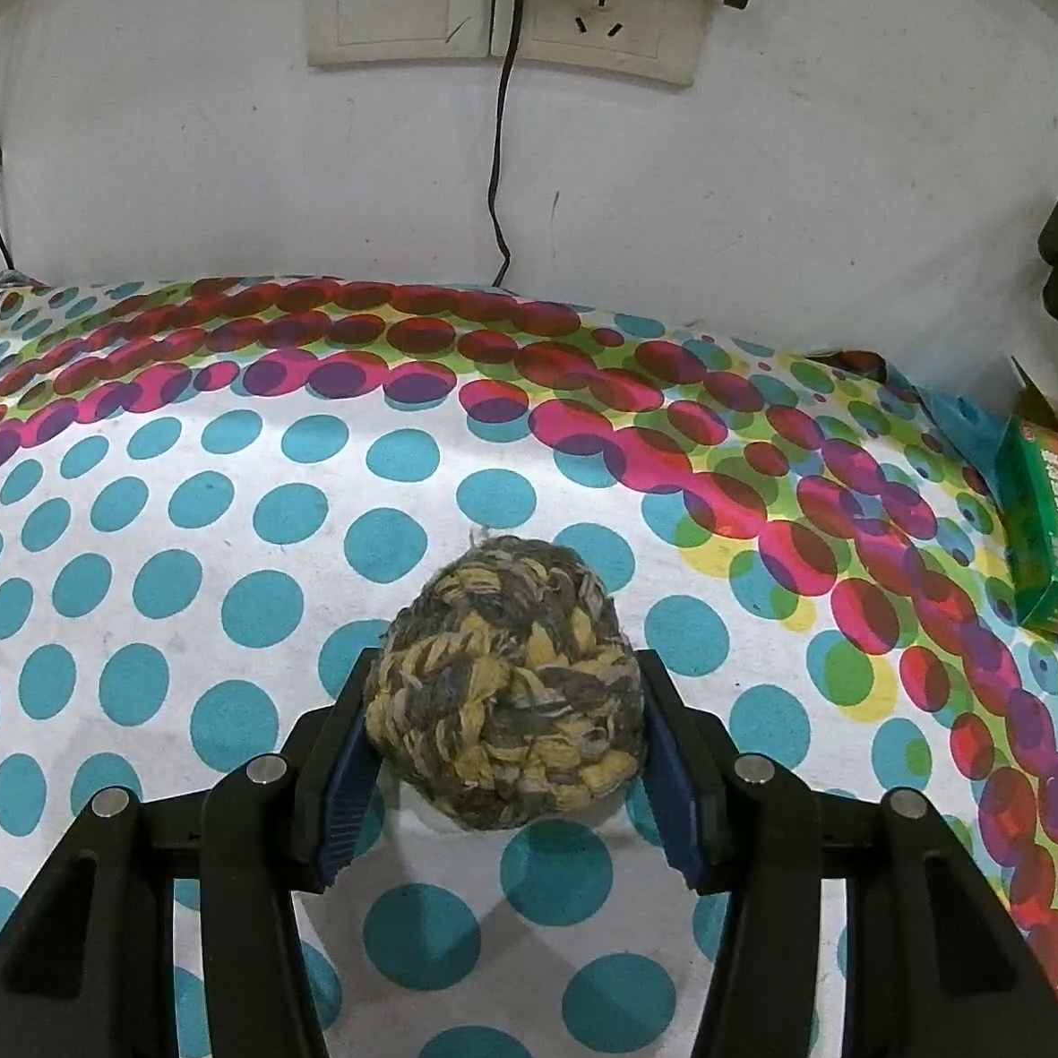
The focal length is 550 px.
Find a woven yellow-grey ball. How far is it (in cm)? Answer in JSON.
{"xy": [502, 692], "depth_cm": 7.9}
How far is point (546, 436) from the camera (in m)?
0.188
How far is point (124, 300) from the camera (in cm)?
25.5
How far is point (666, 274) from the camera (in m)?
0.238
